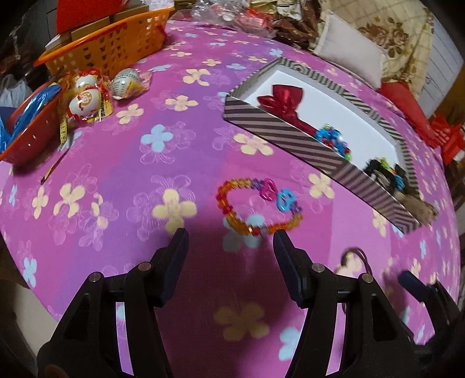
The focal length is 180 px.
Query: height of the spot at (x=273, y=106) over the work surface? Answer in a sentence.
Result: Its height is 2.5 cm.
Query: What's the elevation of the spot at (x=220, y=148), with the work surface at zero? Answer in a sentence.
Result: Its height is 0.0 cm.
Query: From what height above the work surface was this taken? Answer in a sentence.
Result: The camera is at 14.6 cm.
